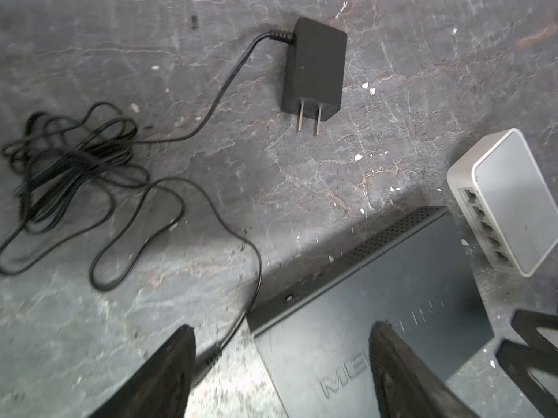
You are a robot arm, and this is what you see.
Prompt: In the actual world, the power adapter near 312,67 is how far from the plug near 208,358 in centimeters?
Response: about 18.1 centimetres

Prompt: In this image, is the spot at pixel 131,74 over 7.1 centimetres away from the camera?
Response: yes

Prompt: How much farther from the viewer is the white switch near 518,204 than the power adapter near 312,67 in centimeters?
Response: about 5.1 centimetres

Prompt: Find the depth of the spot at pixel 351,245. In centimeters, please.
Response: about 18.5 centimetres

